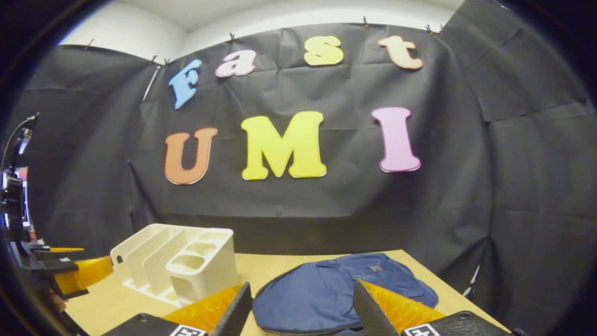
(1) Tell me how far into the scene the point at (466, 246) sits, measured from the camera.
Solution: 589mm
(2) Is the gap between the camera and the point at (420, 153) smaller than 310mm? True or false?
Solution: False
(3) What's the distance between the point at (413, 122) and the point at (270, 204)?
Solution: 701mm
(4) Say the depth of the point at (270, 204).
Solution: 798mm
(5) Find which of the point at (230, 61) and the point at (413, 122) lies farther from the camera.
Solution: The point at (230, 61)
